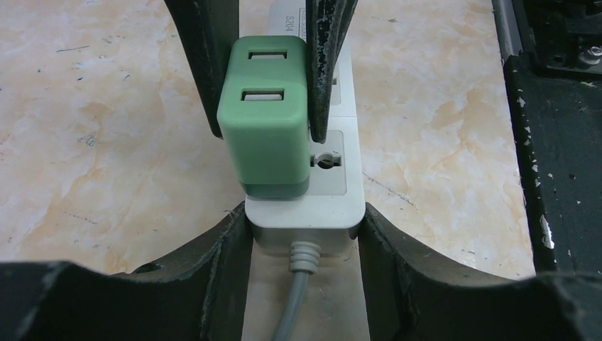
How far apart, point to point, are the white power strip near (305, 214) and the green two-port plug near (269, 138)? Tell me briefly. Around 4.3 cm, point to point.
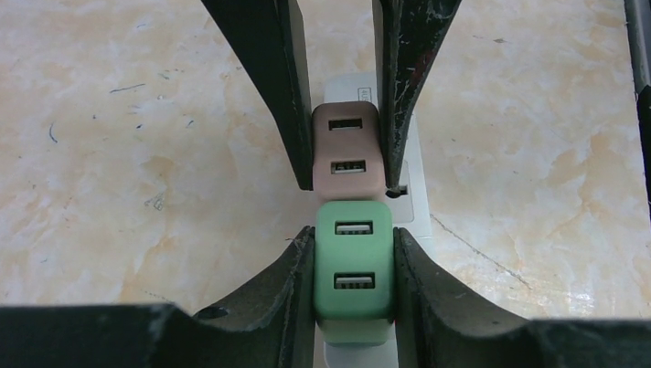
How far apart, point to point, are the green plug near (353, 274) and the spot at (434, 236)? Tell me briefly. Around 9.6 cm, point to point.
